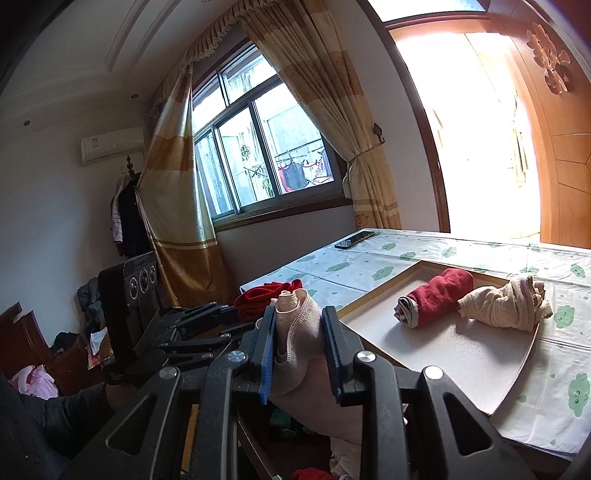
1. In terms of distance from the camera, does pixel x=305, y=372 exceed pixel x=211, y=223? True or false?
false
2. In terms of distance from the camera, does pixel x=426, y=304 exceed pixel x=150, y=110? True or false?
false
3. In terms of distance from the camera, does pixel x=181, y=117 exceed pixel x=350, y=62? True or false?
true
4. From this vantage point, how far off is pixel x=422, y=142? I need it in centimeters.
99.4
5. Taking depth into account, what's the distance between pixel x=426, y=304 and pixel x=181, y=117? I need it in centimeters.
220.6
